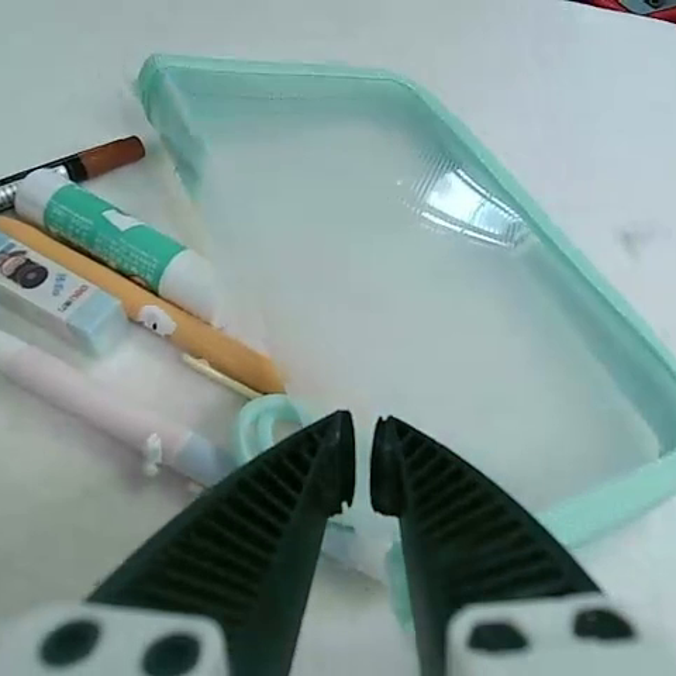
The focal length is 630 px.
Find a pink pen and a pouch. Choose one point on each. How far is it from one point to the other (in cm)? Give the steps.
Pink pen: pixel (76, 387), depth ≈ 19.0 cm
Pouch: pixel (385, 269), depth ≈ 24.7 cm
Gap across the image ≈ 10.1 cm
Depth gap = 24.7 − 19.0 = 5.7 cm
Straight-line distance = √(gap across the image² + depth gap²) = √(10.1² + 5.7²) = 11.6 cm
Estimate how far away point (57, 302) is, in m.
0.197
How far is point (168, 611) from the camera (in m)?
0.079
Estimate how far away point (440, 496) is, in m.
0.105
